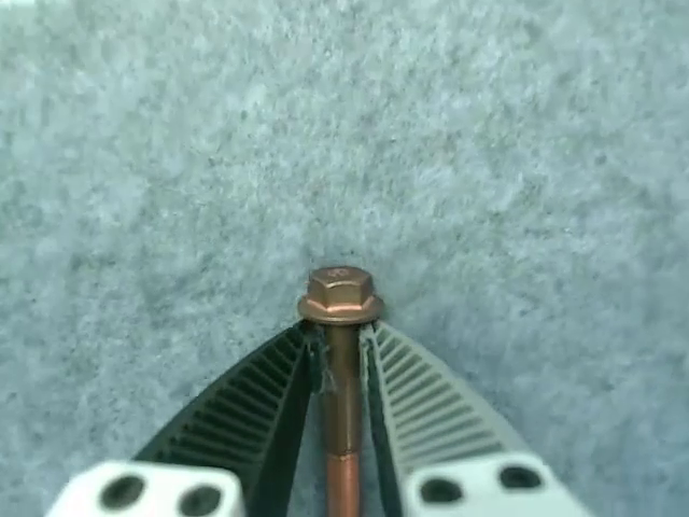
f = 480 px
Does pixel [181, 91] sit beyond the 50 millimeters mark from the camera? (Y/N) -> Y.
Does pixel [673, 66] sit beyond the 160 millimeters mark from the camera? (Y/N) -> N.
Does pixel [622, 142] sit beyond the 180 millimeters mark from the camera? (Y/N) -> N.
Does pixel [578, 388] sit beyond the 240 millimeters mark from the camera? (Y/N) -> N.
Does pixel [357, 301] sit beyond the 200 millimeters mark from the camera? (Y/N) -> N.
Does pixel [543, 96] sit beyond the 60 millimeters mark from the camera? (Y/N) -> Y.
